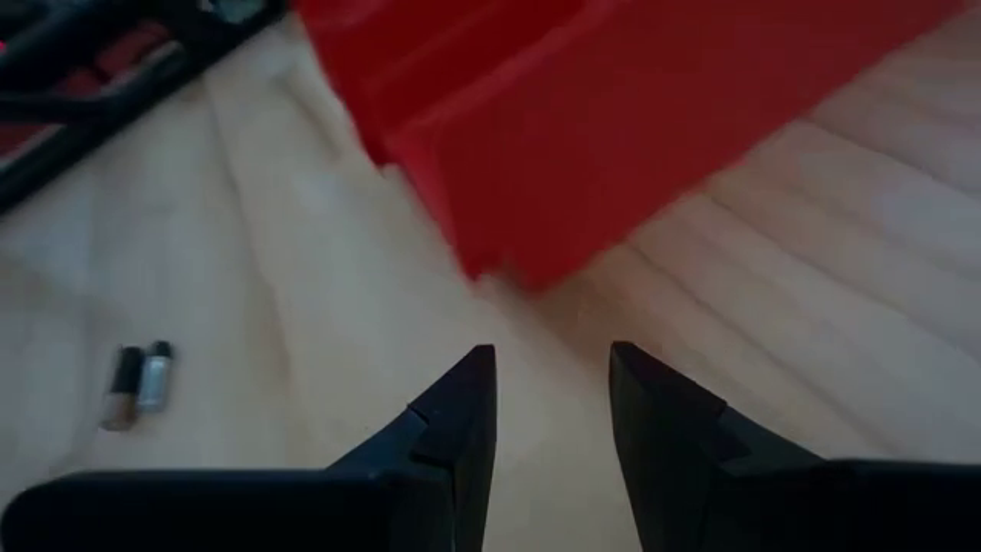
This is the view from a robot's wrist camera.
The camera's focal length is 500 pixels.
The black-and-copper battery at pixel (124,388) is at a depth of 0.27 m.
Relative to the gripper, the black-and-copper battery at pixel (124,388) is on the left.
